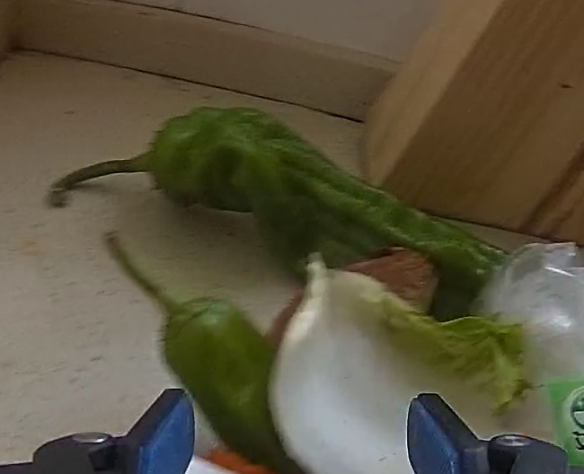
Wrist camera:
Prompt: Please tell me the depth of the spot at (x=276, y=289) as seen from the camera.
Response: 0.297 metres

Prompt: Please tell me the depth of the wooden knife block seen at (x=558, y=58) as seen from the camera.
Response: 0.305 metres

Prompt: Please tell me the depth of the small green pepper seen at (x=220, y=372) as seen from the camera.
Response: 0.195 metres

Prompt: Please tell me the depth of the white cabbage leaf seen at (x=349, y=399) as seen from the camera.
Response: 0.214 metres

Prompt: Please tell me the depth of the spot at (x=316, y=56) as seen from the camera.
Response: 0.415 metres

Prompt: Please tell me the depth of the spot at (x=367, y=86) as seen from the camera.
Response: 0.421 metres

